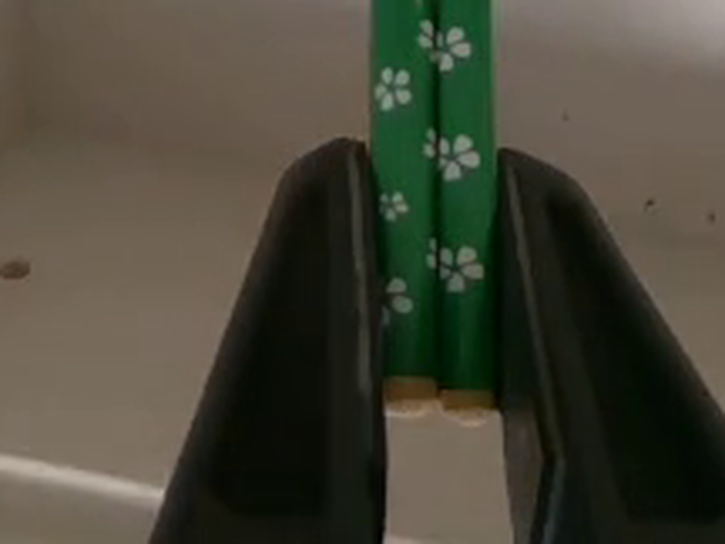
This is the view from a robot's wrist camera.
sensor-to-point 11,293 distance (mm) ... 249
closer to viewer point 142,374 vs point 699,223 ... point 142,374
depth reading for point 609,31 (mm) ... 292
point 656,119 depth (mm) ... 301
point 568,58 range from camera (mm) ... 296
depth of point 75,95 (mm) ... 317
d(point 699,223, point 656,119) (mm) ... 33
